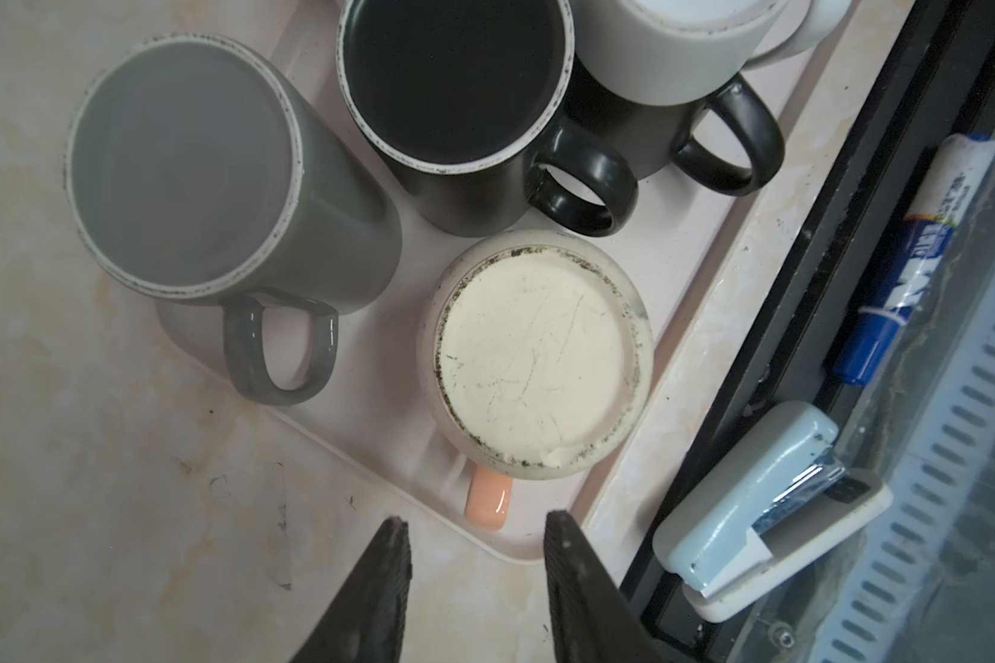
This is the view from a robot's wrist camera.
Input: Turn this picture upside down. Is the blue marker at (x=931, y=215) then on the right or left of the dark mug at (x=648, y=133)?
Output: Left.
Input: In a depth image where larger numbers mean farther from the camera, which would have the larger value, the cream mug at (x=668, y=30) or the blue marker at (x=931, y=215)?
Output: The blue marker.
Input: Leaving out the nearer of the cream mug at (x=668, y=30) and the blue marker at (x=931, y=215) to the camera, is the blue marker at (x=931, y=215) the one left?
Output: Yes.
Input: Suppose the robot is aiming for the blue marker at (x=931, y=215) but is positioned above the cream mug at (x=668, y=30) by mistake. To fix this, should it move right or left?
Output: Right.
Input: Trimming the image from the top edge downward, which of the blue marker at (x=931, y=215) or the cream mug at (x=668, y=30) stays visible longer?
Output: The blue marker.
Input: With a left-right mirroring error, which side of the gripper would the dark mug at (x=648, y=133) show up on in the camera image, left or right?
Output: Left.
